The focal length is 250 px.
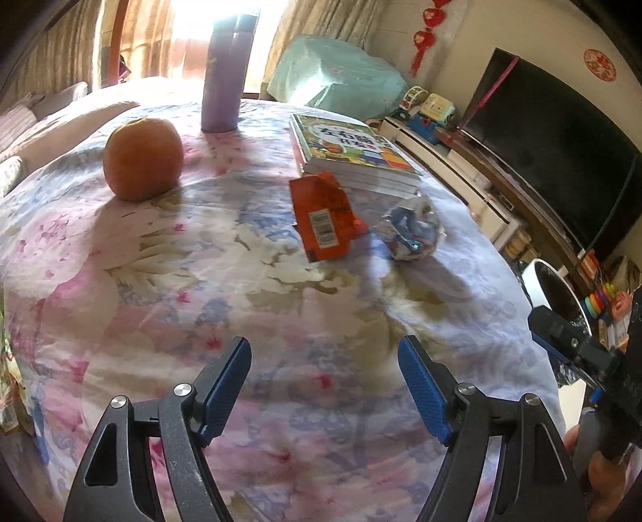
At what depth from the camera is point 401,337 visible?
0.584ft

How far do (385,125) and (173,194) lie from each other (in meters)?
1.738

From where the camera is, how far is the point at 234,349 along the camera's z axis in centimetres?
9.5

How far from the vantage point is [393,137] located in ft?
4.892

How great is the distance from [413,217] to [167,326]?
0.721 feet

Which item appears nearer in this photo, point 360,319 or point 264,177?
point 360,319

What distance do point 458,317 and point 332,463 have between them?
6.59 inches

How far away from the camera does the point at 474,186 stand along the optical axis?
1081 mm

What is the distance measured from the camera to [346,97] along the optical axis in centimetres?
134.9

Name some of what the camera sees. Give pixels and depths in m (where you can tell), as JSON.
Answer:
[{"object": "dark TV", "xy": [554, 153]}, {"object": "bin", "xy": [540, 267]}, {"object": "orange fruit", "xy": [143, 159], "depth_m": 0.163}, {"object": "tall purple bottle", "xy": [225, 72], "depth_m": 0.232}, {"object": "crumpled blue-and-white wrapper", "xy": [413, 231], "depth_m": 0.216}, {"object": "floral-clothed table", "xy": [201, 281], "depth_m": 0.163}]

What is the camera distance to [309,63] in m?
1.377

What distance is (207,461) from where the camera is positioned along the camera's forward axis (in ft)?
0.317

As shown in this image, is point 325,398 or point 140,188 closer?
point 325,398

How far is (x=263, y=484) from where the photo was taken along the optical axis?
0.097 m

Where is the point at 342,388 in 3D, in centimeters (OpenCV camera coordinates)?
(1.2, 7.2, 14.4)

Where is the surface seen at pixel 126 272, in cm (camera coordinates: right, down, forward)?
(-15.2, -0.1, 14.8)

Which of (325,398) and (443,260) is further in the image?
(443,260)

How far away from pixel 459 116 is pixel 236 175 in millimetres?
1667
